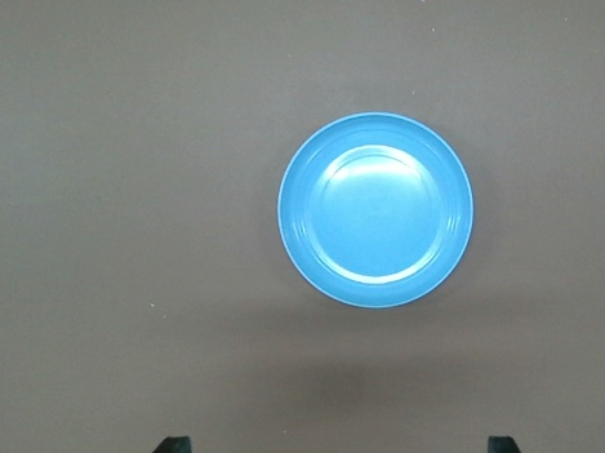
* **width of the blue plate @ 376,191 (millimeters):** 198
